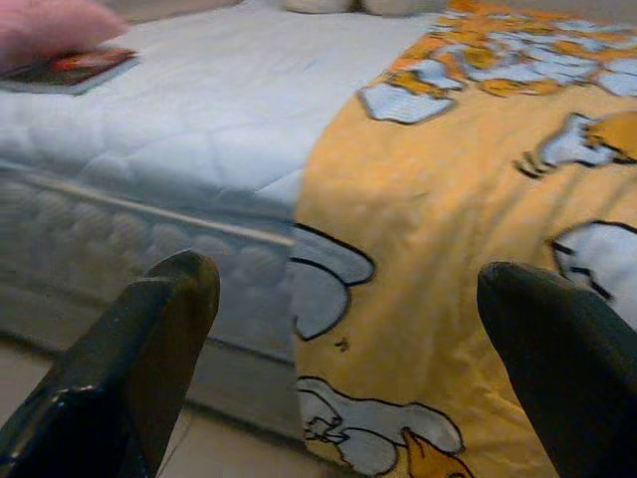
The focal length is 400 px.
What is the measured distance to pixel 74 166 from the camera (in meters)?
0.572

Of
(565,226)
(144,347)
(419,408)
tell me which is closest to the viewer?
(144,347)

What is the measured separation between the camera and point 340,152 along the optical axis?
47.8cm

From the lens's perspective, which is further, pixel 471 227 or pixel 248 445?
pixel 248 445

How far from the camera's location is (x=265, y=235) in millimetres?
494

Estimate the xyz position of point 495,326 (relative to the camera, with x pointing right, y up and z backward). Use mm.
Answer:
(41, -21, -95)

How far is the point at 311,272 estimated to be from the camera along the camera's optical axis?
47.4 cm

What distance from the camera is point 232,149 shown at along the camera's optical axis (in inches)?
20.33

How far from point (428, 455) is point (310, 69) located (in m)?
0.659

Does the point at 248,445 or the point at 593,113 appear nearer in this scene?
the point at 593,113

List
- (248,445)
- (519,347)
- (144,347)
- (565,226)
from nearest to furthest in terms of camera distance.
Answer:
(144,347) < (519,347) < (565,226) < (248,445)

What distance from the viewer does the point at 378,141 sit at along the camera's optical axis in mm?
484

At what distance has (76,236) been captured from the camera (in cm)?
62.9

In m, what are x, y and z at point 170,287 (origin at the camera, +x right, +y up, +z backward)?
(-0.028, -0.010, -0.074)

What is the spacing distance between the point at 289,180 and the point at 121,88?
39.0 centimetres

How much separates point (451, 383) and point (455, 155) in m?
0.246

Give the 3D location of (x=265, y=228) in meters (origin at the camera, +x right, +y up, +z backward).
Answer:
(-0.067, 0.008, -0.492)

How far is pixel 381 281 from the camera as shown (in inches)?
17.22

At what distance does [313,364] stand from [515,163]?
34.5cm

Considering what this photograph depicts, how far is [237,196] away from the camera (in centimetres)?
49.1

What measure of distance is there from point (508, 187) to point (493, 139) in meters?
0.078

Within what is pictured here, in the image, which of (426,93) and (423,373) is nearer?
(423,373)

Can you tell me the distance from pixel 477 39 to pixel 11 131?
3.111ft
